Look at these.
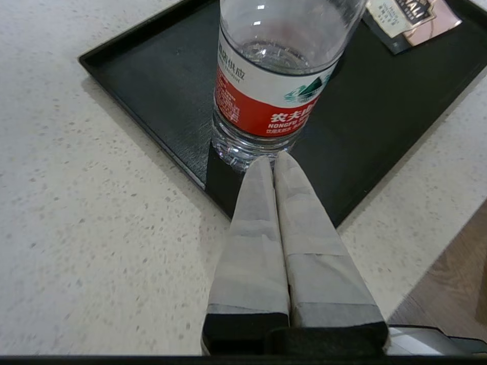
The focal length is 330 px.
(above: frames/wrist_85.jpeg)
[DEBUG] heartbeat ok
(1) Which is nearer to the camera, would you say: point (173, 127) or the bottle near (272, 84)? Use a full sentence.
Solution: Out of point (173, 127) and the bottle near (272, 84), closest to the camera is the bottle near (272, 84).
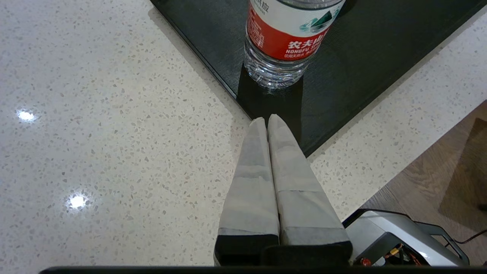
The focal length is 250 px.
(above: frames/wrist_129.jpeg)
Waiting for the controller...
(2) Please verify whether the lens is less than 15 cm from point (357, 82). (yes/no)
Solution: No.
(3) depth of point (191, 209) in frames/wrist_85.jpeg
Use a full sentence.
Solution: Point (191, 209) in frames/wrist_85.jpeg lies at roughly 25.0 cm from the camera.
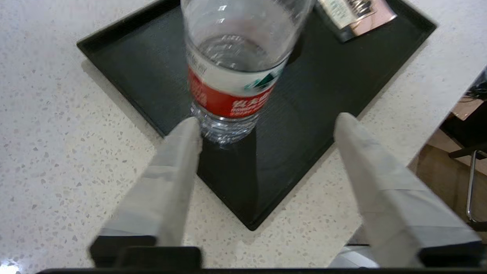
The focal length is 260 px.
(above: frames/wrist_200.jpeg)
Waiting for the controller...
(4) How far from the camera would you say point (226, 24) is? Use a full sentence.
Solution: The estimated depth of point (226, 24) from the camera is 11.7 cm.
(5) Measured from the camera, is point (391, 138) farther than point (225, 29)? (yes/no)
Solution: Yes.
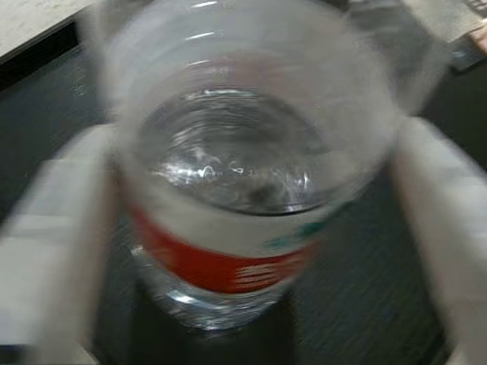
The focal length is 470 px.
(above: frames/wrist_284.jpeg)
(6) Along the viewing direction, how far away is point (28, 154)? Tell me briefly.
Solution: The distance between the lens and point (28, 154) is 22.1 cm.
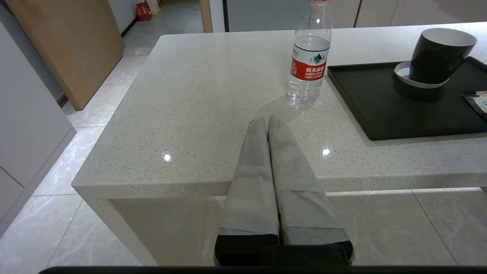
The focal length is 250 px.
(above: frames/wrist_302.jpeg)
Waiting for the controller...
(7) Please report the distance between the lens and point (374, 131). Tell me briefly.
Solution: The camera sees point (374, 131) at a depth of 42.3 cm.
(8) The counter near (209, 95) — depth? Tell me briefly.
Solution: The counter near (209, 95) is at a depth of 53.5 cm.
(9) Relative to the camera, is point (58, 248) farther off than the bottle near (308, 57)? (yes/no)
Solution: Yes.
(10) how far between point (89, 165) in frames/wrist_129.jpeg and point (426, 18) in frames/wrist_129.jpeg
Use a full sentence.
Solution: The 3D distance between point (89, 165) in frames/wrist_129.jpeg and point (426, 18) in frames/wrist_129.jpeg comes to 39.7 cm.
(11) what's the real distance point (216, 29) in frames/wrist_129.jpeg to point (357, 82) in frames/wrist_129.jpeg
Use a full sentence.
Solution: Point (357, 82) in frames/wrist_129.jpeg lies at a distance from point (216, 29) in frames/wrist_129.jpeg of about 16.4 cm.
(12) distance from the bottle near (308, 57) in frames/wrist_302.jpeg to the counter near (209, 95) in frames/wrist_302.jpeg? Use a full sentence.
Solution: The distance separating the bottle near (308, 57) in frames/wrist_302.jpeg and the counter near (209, 95) in frames/wrist_302.jpeg is roughly 22.2 cm.
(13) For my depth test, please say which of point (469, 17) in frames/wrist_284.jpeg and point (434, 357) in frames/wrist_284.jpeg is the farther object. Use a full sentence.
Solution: Of point (469, 17) in frames/wrist_284.jpeg and point (434, 357) in frames/wrist_284.jpeg, the one with the larger depth is point (469, 17) in frames/wrist_284.jpeg.
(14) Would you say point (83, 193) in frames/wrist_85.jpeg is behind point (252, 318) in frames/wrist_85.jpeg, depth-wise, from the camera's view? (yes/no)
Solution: Yes.
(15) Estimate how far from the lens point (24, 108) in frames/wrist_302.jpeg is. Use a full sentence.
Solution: From the lens, point (24, 108) in frames/wrist_302.jpeg is about 148.4 cm away.
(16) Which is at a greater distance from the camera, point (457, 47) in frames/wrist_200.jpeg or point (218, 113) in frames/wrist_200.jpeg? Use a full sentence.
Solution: Of point (457, 47) in frames/wrist_200.jpeg and point (218, 113) in frames/wrist_200.jpeg, the one sitting further away is point (457, 47) in frames/wrist_200.jpeg.
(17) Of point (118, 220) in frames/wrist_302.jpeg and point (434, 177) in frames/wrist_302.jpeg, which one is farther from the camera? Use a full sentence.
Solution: Between point (434, 177) in frames/wrist_302.jpeg and point (118, 220) in frames/wrist_302.jpeg, the more distant from the lens is point (118, 220) in frames/wrist_302.jpeg.
